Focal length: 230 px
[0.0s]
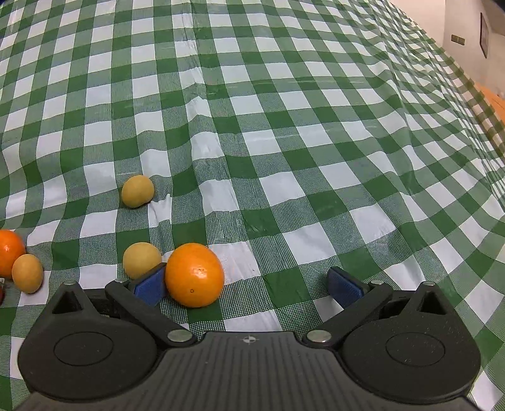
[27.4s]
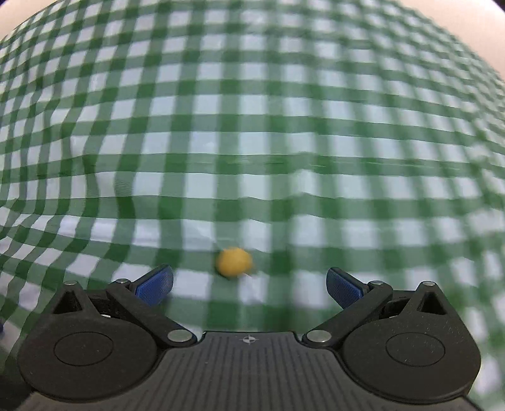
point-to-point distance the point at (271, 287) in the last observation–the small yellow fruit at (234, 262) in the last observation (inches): 1.6
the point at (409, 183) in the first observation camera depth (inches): 7.9
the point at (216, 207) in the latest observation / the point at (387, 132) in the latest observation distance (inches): 10.0
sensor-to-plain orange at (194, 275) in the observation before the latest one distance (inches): 4.7
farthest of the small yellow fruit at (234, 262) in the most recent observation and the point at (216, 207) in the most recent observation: point at (216, 207) in the most recent observation
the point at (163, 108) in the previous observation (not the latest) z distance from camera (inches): 9.3
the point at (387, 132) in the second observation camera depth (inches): 10.8
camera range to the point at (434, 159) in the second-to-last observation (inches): 8.6
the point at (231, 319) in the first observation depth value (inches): 4.8
